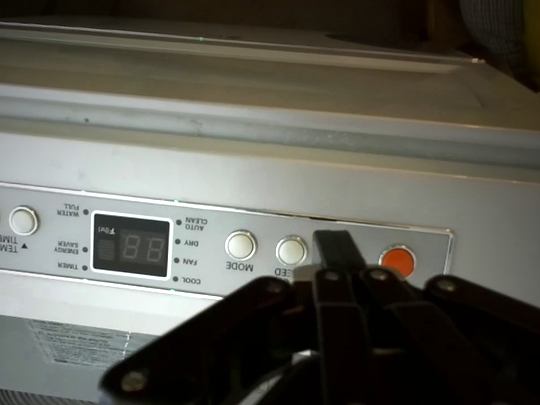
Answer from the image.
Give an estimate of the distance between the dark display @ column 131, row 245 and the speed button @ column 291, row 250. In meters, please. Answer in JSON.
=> {"estimate_m": 0.083}
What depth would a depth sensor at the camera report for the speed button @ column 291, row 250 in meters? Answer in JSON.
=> {"estimate_m": 0.207}
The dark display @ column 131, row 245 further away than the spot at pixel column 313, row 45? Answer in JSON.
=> {"estimate": false}
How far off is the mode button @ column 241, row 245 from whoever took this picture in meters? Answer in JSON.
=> {"estimate_m": 0.208}
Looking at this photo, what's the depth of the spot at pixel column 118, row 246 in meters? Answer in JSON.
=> {"estimate_m": 0.213}
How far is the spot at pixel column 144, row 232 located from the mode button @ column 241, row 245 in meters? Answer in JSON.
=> {"estimate_m": 0.051}
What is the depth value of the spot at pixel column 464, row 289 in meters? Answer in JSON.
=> {"estimate_m": 0.119}
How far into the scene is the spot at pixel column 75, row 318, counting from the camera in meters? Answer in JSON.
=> {"estimate_m": 0.221}
